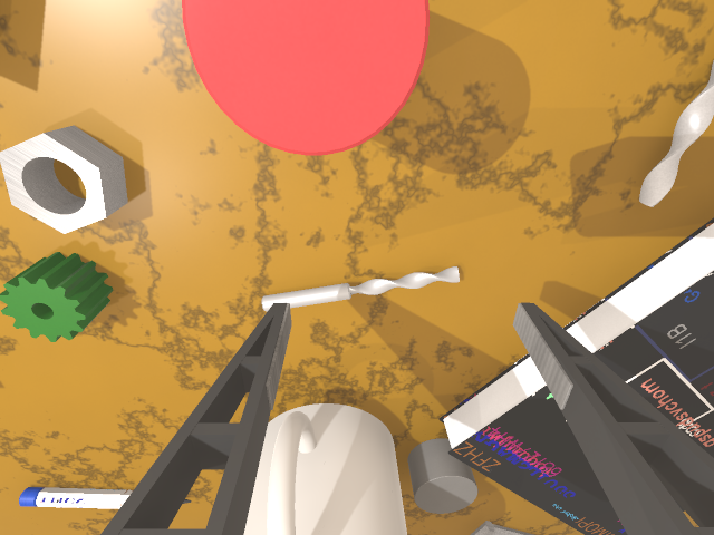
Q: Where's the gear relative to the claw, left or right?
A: The gear lies to the gripper's left.
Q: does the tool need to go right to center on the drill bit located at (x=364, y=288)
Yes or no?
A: No
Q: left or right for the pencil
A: Relative to the end effector, the pencil falls on the left.
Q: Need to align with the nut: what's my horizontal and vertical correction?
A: The lateral and vertical move bringing the gripper in line with the nut is 13.4 cm to the left and 3.6 cm up.
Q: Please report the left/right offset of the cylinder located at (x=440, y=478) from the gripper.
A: To line the gripper up with the cylinder located at (x=440, y=478), it needs to move 3.0 cm to the right.
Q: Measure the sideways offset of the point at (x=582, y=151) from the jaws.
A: To be in line with the point at (x=582, y=151), the fingertips should slide 7.5 cm to the right.
